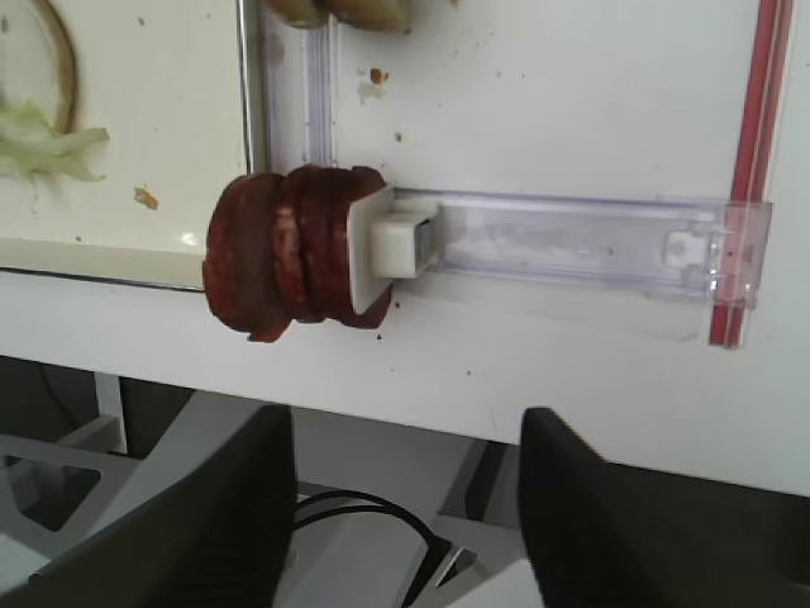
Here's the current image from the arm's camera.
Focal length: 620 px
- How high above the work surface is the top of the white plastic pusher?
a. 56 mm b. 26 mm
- a.
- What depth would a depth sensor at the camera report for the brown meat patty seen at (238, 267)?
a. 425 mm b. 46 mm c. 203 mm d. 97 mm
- c.
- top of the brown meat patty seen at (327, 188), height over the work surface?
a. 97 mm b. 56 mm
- b.
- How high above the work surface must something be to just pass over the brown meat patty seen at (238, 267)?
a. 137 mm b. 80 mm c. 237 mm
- b.
